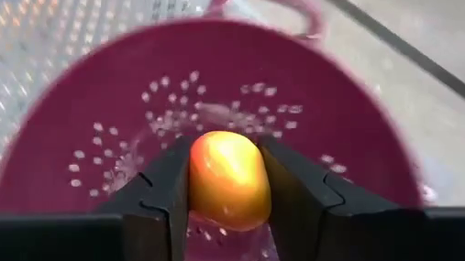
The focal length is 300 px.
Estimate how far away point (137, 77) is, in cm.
14.4
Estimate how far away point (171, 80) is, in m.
0.152
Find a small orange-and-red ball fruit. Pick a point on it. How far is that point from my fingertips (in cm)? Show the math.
Where the fingertips would meet: at (231, 152), depth ≈ 10.9 cm
Small orange-and-red ball fruit: at (228, 180), depth ≈ 8.3 cm
Ahead = object depth - fingertip depth = 8.3 - 10.9 = -2.6 cm
Right of the fingertips ≈ -0.3 cm
Down from the fingertips ≈ 0.4 cm
Distance = sqrt(ahead^2 + right^2 + down^2) = sqrt((-2.6)^2 + (-0.3)^2 + 0.4^2) = 2.6 cm
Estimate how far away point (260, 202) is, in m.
0.084
